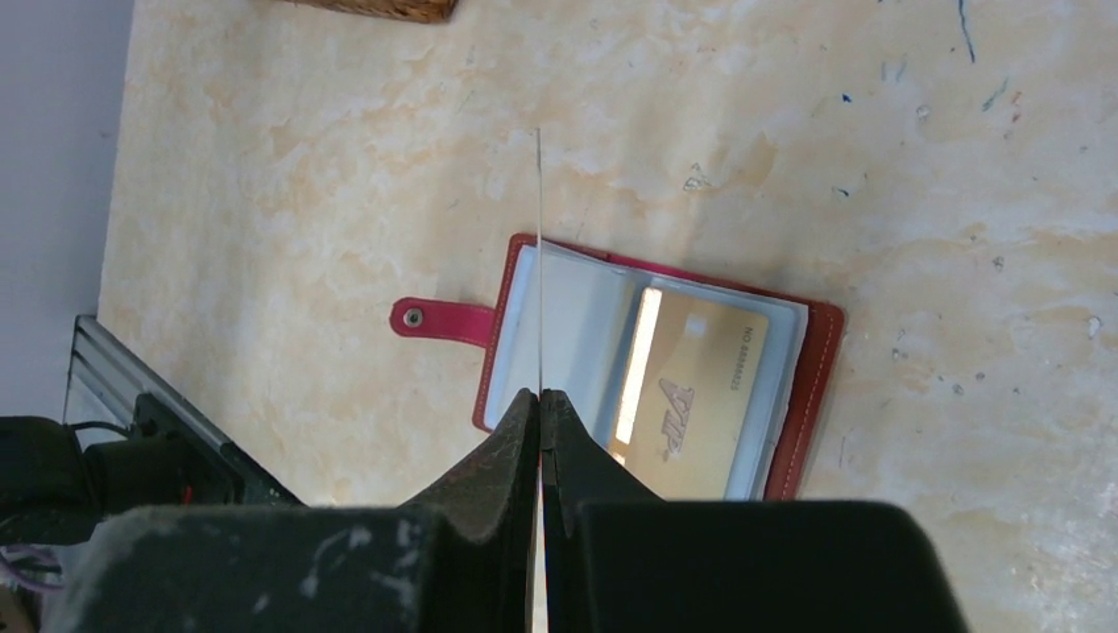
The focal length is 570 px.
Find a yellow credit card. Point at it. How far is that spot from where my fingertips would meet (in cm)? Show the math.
Where the fingertips would meet: at (544, 399), depth: about 14.9 cm
Yellow credit card: at (696, 335), depth: about 22.8 cm
Forward = object depth - fingertip depth = 22.8 - 14.9 = 7.9 cm
Right of the fingertips: about 5.9 cm
Down from the fingertips: about -1.4 cm
Distance = sqrt(forward^2 + right^2 + down^2) = sqrt(7.9^2 + 5.9^2 + (-1.4)^2) = 10.0 cm
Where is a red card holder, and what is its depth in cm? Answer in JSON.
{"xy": [425, 317], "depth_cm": 29.1}
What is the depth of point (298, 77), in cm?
40.8
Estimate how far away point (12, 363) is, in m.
0.631
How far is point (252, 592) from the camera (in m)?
0.031
